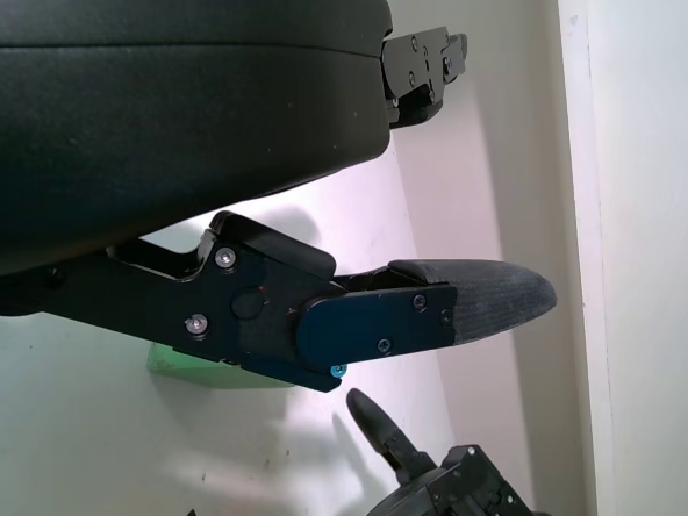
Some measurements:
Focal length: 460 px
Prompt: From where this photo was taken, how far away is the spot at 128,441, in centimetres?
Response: 12.3 cm

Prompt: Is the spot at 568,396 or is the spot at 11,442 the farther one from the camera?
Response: The spot at 568,396

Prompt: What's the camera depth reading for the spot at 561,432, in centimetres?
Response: 40.6 cm

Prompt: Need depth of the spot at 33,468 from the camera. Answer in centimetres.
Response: 10.1 cm

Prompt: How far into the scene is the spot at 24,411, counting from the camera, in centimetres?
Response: 10.1 cm

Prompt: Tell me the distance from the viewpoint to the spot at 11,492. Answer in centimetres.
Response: 9.6 cm

